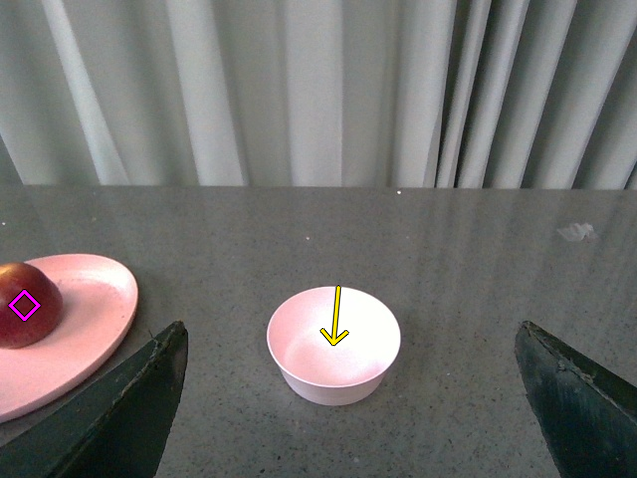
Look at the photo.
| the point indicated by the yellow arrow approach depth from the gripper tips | 8.9 inches |
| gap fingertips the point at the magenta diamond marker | 16.0 inches |
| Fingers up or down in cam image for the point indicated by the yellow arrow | down |
